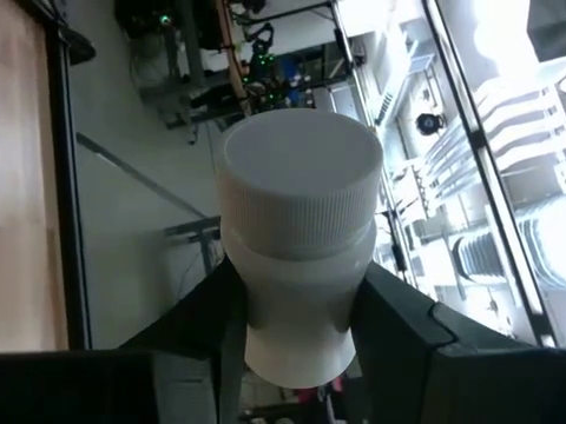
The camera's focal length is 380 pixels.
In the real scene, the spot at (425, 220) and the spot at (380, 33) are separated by 2.34 m, point to point.
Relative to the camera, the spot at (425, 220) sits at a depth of 4.68 m.
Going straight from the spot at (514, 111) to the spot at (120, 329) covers 3.20 m.
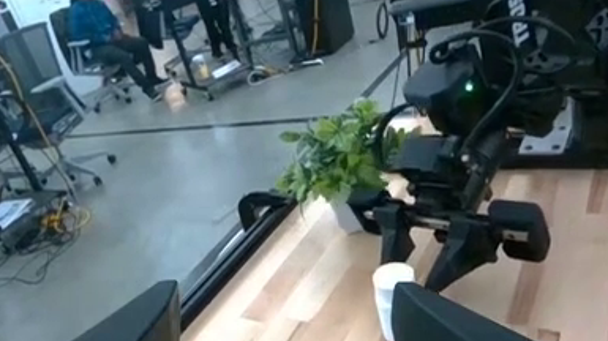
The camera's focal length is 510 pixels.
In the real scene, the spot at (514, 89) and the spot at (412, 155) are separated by 0.12 m, point to point.
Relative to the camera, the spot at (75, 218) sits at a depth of 2.83 m.
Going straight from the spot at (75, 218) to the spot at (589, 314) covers 2.85 m.
